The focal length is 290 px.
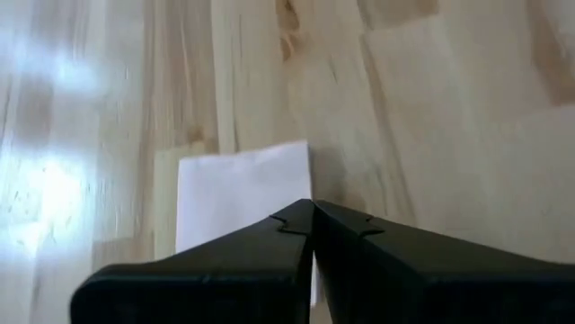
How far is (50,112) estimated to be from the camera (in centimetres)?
21.6

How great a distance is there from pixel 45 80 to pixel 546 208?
33.2 cm

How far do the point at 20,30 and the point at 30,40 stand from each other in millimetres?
20

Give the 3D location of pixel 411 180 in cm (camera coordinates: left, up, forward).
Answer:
(-6.0, -0.8, 14.2)

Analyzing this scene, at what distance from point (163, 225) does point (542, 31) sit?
22.5 cm

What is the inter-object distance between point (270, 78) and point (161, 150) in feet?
0.269

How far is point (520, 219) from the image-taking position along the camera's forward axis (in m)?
0.128

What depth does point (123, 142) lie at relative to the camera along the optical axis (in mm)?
192

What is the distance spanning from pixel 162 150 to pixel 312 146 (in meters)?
0.096

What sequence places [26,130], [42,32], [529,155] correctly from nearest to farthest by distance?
[529,155] → [26,130] → [42,32]

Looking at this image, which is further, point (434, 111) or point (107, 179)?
point (107, 179)

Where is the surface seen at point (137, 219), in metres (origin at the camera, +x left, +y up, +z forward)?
(0.093, -0.033, 0.176)

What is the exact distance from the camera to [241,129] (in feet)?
0.565

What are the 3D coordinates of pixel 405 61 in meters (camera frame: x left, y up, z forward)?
(-0.063, 0.056, 0.156)

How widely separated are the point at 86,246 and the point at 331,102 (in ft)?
0.570

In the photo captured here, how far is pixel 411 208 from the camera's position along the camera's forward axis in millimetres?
140

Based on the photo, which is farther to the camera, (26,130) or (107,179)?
(26,130)

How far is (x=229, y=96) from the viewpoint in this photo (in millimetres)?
179

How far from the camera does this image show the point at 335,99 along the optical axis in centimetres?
16.2

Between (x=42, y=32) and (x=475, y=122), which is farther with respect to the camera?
(x=42, y=32)

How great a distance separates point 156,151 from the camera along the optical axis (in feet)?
0.602

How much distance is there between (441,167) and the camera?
140mm

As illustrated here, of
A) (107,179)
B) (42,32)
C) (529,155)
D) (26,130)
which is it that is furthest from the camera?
(42,32)
